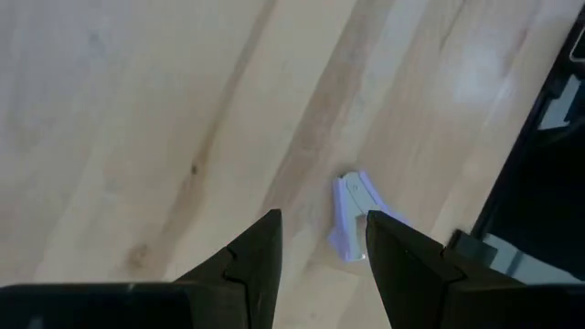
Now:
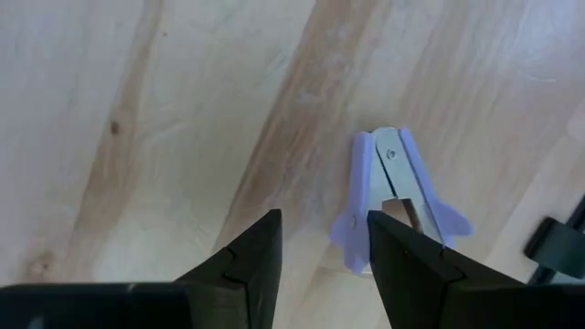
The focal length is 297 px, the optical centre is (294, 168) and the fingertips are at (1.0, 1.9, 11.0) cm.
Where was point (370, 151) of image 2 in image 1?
[341, 185]
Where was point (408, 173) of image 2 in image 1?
[367, 198]
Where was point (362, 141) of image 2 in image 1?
[337, 179]
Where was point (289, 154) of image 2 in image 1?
[292, 187]
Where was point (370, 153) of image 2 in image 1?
[341, 187]
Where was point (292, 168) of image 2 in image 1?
[294, 195]
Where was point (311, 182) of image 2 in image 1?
[305, 204]
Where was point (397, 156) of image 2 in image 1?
[359, 188]
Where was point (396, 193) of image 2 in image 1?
[362, 210]
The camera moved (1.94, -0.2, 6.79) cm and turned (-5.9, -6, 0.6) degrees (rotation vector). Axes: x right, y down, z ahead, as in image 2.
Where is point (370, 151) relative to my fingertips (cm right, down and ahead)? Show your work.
Same point in image 1: (341, 185)
Lens distortion: small
With the camera's turn undone = (341, 185) rotated by (5.9, 6, -0.6) degrees = (374, 154)
Parallax in x = 374 - 370 = 4 px, too small to triangulate
Depth: about 10.8 cm
Right of the camera = (x - centre x) * depth / focal length = (370 - 294) * 10.8 / 297 = 2.8 cm
Down from the camera = (y - centre y) * depth / focal length = (151 - 168) * 10.8 / 297 = -0.6 cm
Offset = (right, down, depth) - fingertips = (2.8, -0.6, 10.8) - (1.0, 1.9, 11.0) = (1.8, -2.5, -0.2) cm
Between the fingers? no
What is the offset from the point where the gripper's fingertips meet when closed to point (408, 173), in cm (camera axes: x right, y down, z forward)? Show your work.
Same point in image 1: (367, 198)
Lens distortion: small, but the shift is too small to rely on once the turn is undone
Depth: about 11.1 cm
Right of the camera = (x - centre x) * depth / focal length = (408 - 294) * 11.1 / 297 = 4.3 cm
Down from the camera = (y - centre y) * depth / focal length = (173 - 168) * 11.1 / 297 = 0.2 cm
Offset = (right, down, depth) - fingertips = (4.3, 0.2, 11.1) - (1.0, 1.9, 11.0) = (3.3, -1.7, 0.1) cm
Between the fingers? maybe
